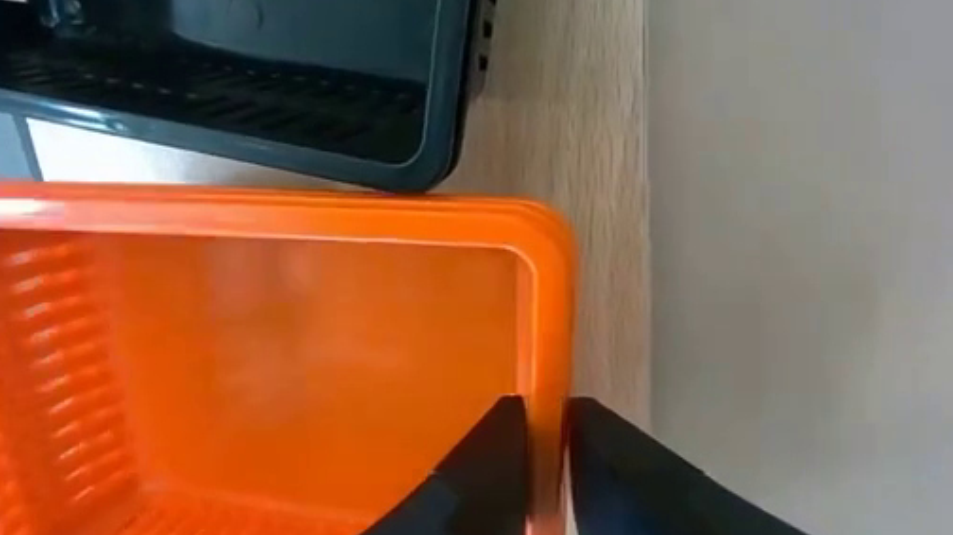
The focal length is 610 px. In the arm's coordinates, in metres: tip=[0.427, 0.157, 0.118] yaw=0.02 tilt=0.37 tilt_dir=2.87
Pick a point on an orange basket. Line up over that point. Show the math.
Orange basket: at (225, 369)
Spot straight below the gripper: (607, 338)
Offset right in the image ≈ -0.101 m
Offset up in the image ≈ -0.011 m
Image right, in the arm's axes = (cos(yaw), sin(yaw)) = (cos(0.02), sin(0.02)) = (1.000, 0.020)
Image up, in the arm's axes = (-sin(yaw), cos(yaw)) = (-0.020, 1.000)
Move = offset right × image right + offset up × image up = -0.101 × (1.000, 0.020) + (-0.011) × (-0.020, 1.000) = (-0.101, -0.013) m
Target = tip + move = (0.427, 0.157) + (-0.101, -0.013) = (0.326, 0.144) m
Distance to move = √((-0.101)² + (-0.013)²) = 0.102 m
Lined up to begin with (within 0.02 m)? 0.102 ≥ 0.02, so no
